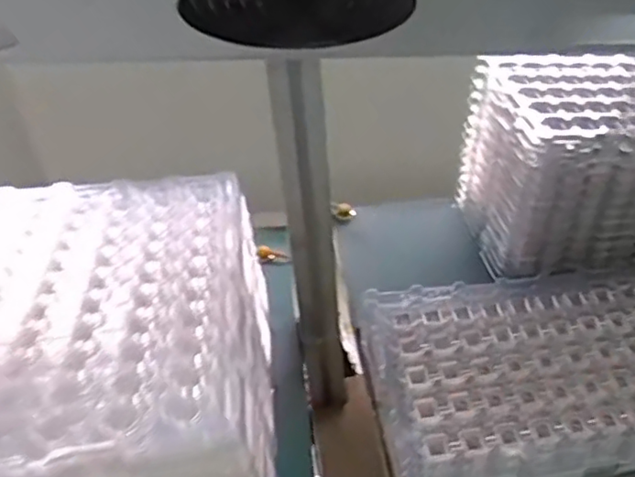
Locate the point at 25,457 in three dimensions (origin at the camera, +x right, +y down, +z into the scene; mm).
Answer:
(-160, 125, 354)

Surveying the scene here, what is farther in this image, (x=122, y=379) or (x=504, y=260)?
(x=504, y=260)

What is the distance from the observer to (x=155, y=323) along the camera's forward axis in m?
0.46

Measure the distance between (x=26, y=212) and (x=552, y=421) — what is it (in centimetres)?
49.0

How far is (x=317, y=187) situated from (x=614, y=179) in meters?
0.30

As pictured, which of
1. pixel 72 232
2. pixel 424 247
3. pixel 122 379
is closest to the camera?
pixel 122 379

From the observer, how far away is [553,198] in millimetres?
583

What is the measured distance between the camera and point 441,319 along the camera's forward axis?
53.9 centimetres

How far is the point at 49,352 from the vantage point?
0.44 meters

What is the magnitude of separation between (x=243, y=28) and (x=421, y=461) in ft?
1.02

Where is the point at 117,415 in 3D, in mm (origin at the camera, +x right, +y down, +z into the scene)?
(-118, 110, 377)

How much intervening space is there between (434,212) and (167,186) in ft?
1.06

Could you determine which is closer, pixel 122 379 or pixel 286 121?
pixel 122 379

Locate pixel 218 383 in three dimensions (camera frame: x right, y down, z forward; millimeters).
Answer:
(-62, 96, 395)

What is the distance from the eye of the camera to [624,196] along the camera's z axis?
584mm

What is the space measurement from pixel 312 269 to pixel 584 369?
0.870ft

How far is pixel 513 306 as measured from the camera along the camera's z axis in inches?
21.69

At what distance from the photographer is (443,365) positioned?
49.3cm

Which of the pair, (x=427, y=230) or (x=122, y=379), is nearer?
(x=122, y=379)

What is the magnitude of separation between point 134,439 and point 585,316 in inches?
15.98

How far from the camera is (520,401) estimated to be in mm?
459

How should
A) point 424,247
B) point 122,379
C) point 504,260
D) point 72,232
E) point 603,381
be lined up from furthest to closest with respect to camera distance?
point 424,247 → point 504,260 → point 72,232 → point 603,381 → point 122,379

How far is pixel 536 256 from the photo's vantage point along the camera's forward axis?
62.6 cm
